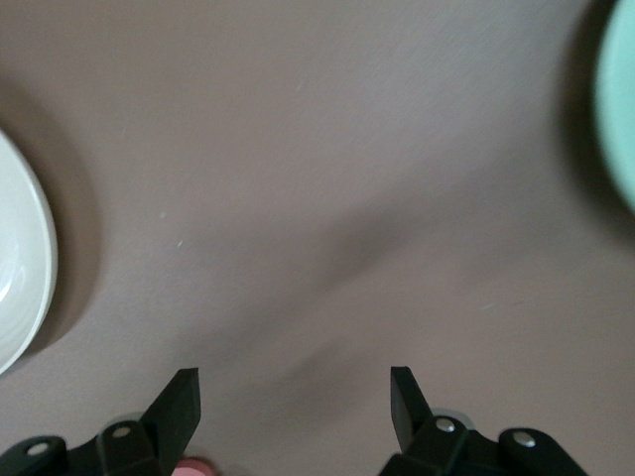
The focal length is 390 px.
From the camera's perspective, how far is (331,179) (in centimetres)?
22.8

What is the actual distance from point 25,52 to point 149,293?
0.524 feet

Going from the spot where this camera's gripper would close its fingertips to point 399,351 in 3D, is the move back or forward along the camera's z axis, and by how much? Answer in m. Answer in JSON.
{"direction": "forward", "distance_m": 0.079}

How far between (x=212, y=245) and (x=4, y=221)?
4.97 inches

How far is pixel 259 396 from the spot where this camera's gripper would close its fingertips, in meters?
0.103

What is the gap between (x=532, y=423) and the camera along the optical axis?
0.810ft

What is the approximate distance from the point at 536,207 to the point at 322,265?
13.1cm

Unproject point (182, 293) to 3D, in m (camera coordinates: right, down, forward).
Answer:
(-0.088, 0.034, 0.244)

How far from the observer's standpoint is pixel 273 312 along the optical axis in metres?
0.243

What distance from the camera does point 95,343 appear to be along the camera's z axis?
0.252 metres

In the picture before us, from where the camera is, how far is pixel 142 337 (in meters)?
0.250

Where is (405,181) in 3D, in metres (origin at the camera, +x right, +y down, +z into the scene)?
(0.050, -0.034, 0.226)

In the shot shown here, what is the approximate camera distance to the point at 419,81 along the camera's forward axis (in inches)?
8.56

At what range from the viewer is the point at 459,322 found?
0.782 feet

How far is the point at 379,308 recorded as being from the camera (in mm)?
239

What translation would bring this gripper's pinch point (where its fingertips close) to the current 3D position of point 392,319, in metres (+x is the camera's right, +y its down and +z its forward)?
(0.056, -0.010, 0.076)

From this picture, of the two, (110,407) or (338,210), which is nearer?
(338,210)

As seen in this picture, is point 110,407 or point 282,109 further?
point 110,407

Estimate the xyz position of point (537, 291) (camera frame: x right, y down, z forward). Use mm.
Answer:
(133, 31, 233)

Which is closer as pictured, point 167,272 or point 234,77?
point 234,77

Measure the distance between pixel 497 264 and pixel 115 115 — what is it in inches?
9.71

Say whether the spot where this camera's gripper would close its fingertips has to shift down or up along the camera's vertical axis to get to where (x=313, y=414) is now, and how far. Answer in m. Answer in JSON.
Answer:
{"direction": "down", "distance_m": 0.056}

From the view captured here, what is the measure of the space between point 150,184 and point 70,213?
0.056 metres

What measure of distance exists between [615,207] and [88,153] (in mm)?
314

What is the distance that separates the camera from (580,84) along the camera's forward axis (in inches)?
8.33
